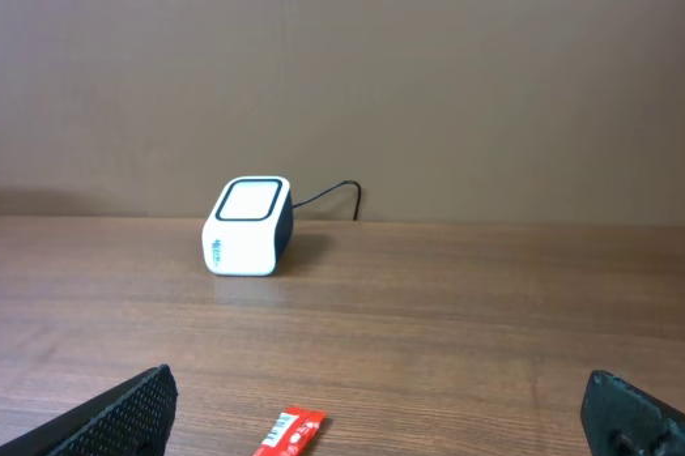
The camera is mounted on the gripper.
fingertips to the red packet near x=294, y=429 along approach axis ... 0.143 meters
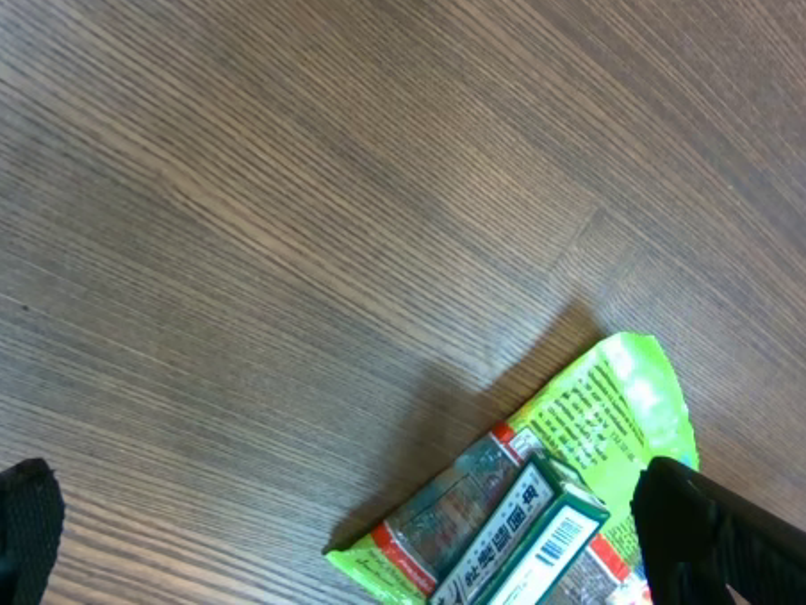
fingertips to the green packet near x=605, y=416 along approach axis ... 0.145 meters
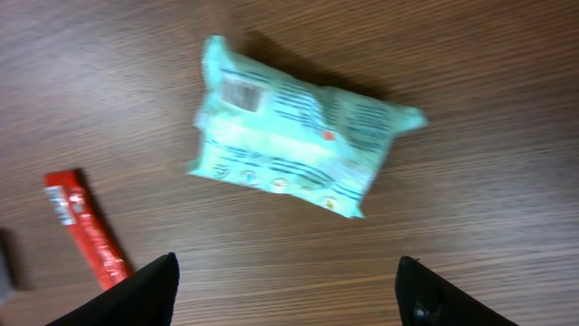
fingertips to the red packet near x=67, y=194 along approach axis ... 0.125 meters
